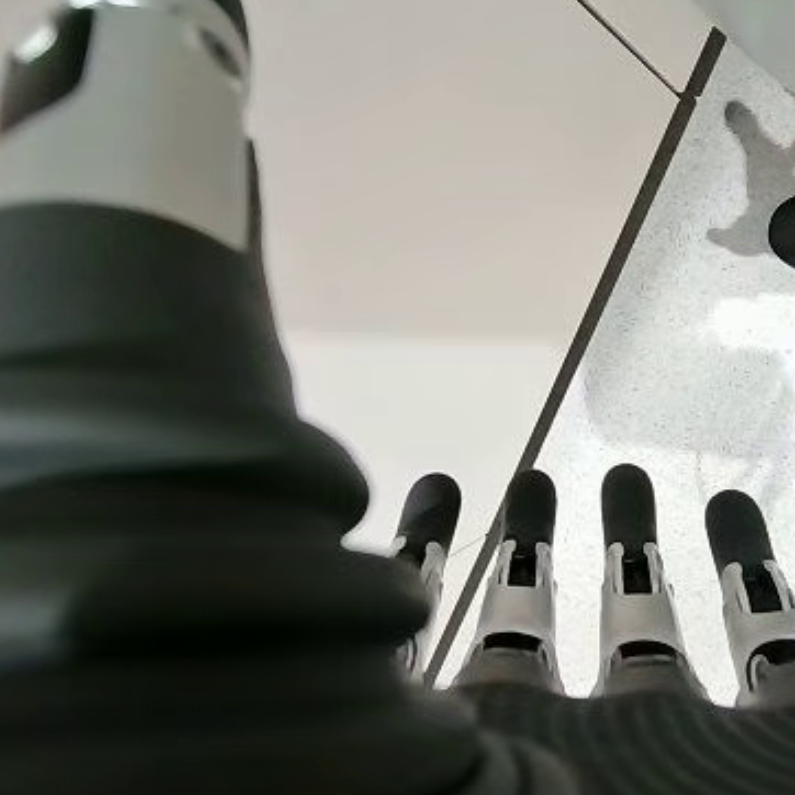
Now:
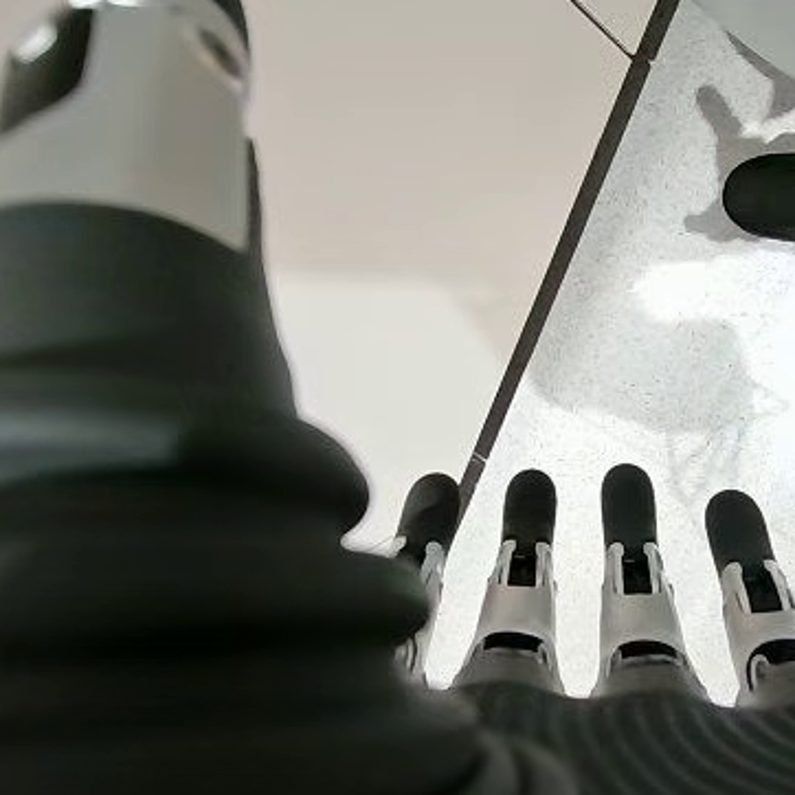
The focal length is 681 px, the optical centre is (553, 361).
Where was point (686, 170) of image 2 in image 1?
[730, 205]
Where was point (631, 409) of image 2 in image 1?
[669, 443]
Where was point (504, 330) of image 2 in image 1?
[542, 367]
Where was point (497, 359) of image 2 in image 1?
[535, 392]
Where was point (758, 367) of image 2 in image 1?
out of view
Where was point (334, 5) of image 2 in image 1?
[398, 60]
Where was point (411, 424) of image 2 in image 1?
[451, 457]
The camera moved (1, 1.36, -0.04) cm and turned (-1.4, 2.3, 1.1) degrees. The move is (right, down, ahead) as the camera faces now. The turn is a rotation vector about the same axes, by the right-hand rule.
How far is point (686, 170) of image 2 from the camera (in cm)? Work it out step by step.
In image 1: (730, 205)
Lens distortion: small
Corrected for the turn = (730, 205) rotated by (1.4, -2.3, -1.1) degrees = (699, 186)
Disparity in y = 186 - 170 = 16 px
Pixels from centre = 186 - 361 = -175 px
Depth = (focal length * move down - pixels from centre * move ahead) / disparity = (681 * 1.36 - (-175) * (-0.04)) / 16 = (926.16 - 7) / 16 = 919.16 / 16 = 57.4 cm
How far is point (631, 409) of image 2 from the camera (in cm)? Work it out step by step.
In image 1: (669, 443)
Lens distortion: small
Corrected for the turn = (669, 443) rotated by (1.4, -2.3, -1.1) degrees = (642, 424)
Disparity in y = 424 - 409 = 15 px
Pixels from centre = 424 - 361 = 63 px
Depth = (focal length * move down - pixels from centre * move ahead) / disparity = (681 * 1.36 - 63 * (-0.04)) / 15 = (926.16 - (-2.52)) / 15 = 928.68 / 15 = 61.9 cm
